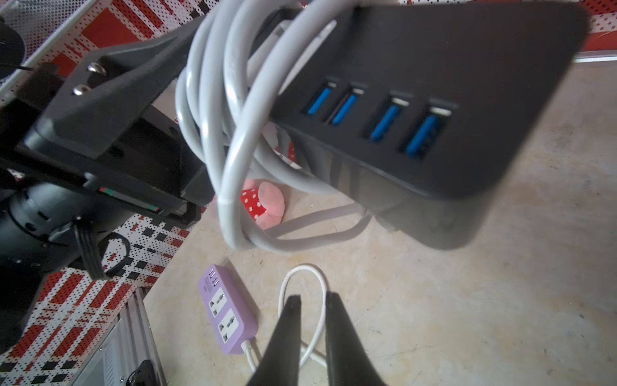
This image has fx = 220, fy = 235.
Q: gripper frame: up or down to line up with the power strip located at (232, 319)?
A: You'd move down.
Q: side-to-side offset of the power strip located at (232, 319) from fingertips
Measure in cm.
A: From here, 12.6 cm to the left.
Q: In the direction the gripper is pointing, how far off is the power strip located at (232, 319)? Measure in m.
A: Close to 0.158 m.
